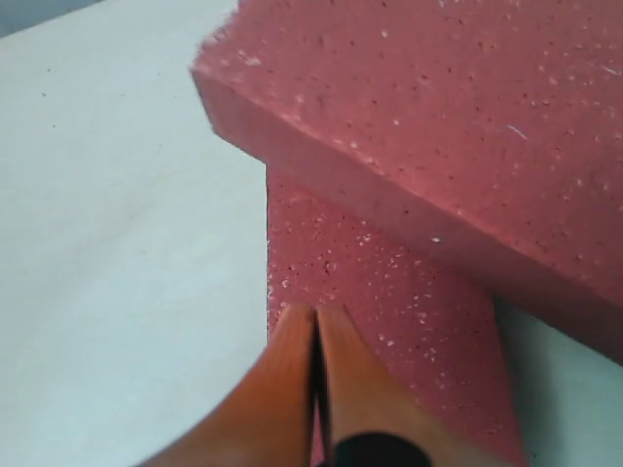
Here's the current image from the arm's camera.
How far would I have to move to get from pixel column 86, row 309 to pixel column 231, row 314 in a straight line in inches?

4 in

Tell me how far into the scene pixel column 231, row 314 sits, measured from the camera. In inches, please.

12 in

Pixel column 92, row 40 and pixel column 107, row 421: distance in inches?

12 in

